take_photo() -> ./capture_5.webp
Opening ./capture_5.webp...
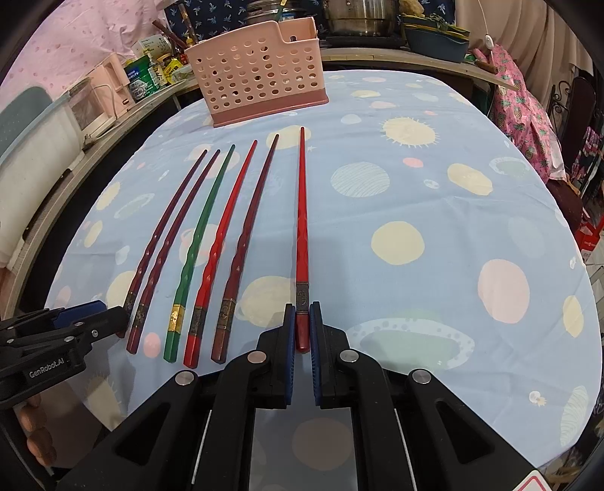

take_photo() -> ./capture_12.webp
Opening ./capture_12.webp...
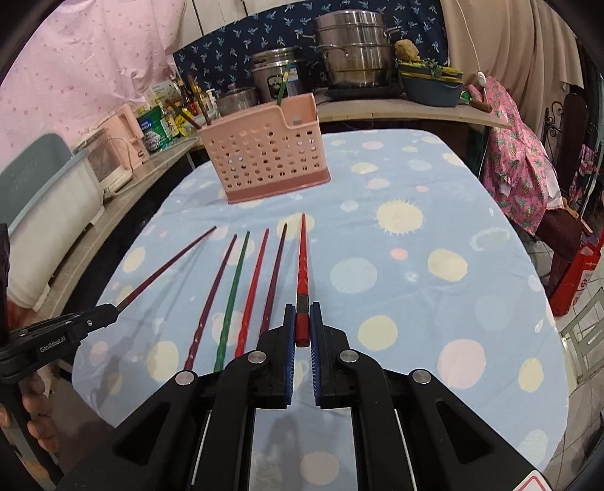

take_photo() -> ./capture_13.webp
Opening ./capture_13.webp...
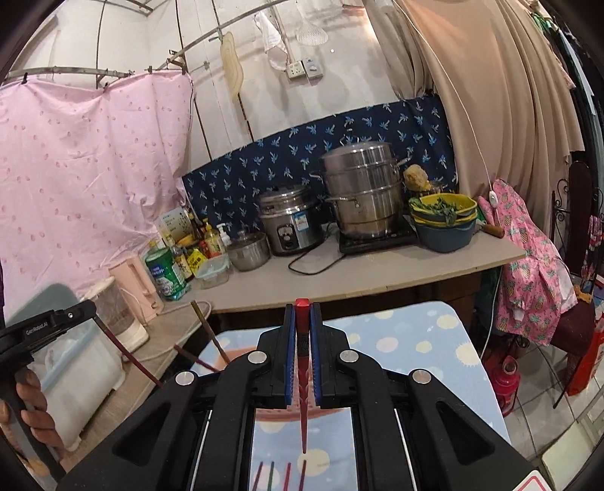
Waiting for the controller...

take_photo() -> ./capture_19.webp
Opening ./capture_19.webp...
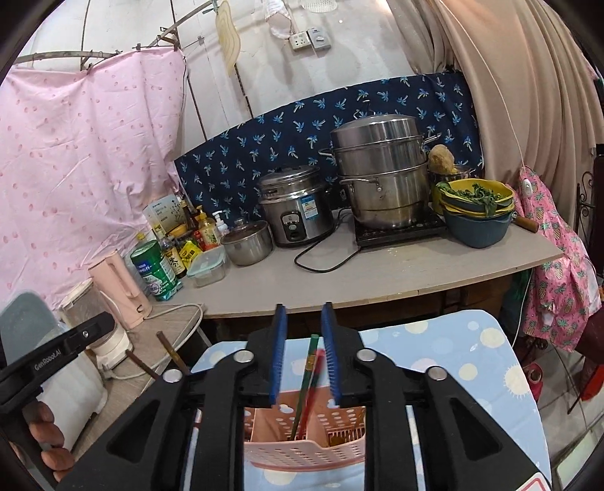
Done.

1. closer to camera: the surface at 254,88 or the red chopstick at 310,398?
The red chopstick at 310,398
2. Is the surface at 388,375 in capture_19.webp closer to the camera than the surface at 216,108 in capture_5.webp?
Yes
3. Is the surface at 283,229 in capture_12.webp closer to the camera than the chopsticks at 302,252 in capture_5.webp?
No
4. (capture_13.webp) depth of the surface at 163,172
101.6 centimeters
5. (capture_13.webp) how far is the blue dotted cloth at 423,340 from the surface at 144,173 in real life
129.5 centimeters
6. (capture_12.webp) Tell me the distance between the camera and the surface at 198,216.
40.0 centimeters
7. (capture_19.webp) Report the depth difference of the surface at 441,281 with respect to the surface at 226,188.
-63.1 centimeters
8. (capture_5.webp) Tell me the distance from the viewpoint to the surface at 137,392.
11.2 centimeters
